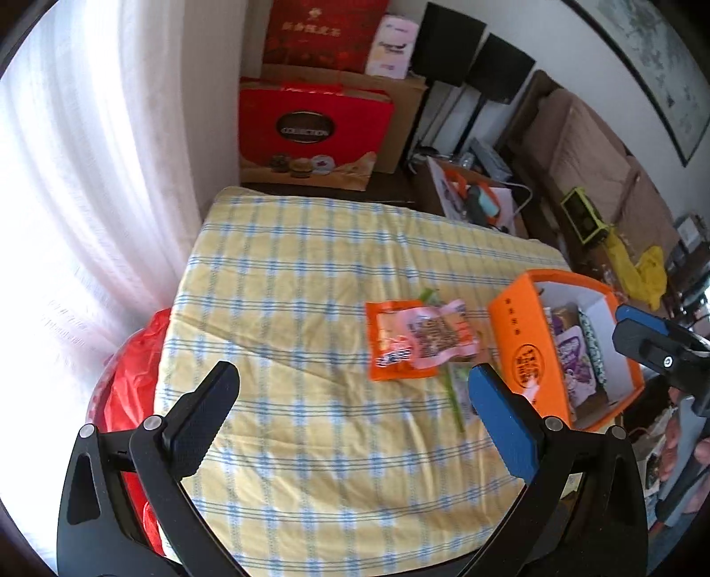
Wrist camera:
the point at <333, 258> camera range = 285 millimetres
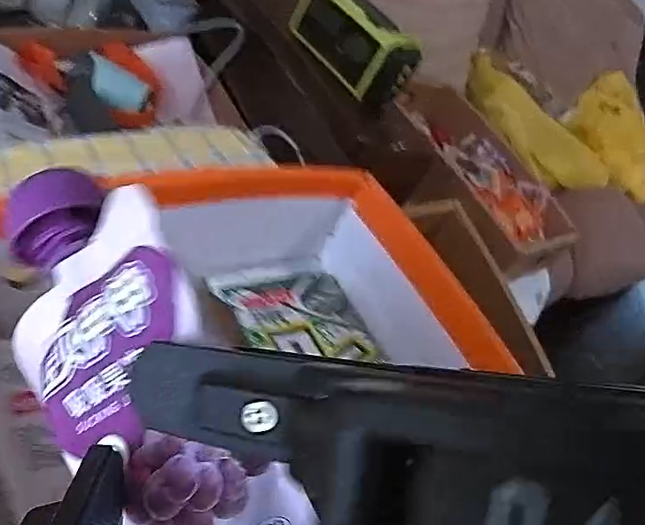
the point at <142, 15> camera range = 834 millimetres
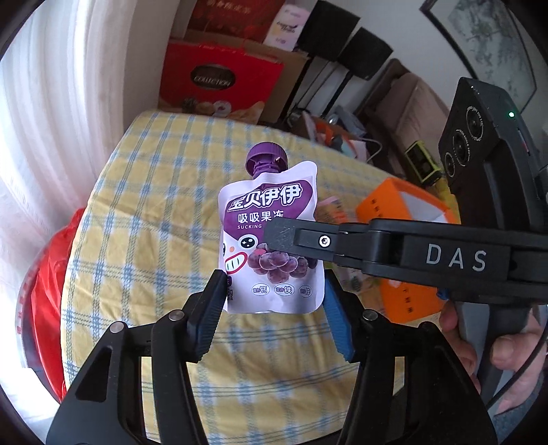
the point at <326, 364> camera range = 156 millimetres
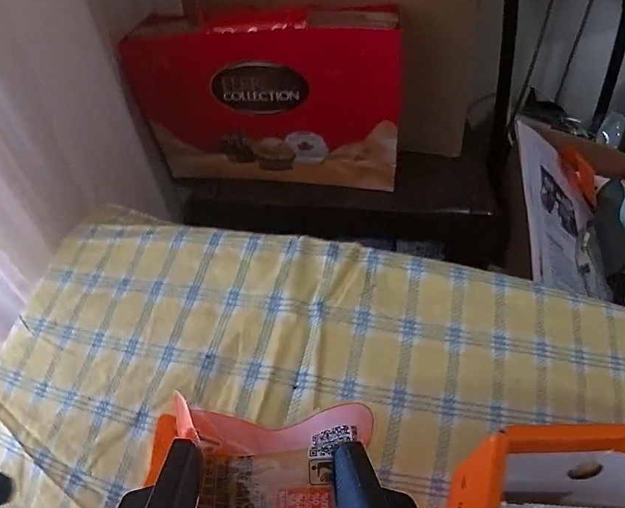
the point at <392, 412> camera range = 242 millimetres
